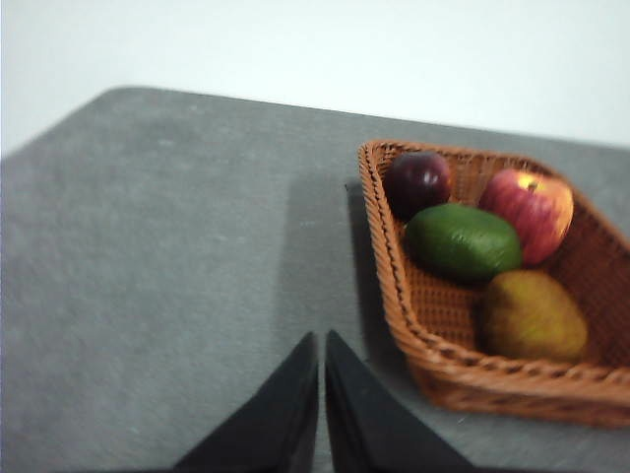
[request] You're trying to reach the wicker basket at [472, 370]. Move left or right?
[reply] right
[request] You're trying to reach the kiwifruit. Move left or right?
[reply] right
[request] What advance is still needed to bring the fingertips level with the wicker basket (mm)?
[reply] 64
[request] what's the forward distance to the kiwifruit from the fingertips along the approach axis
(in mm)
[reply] 120
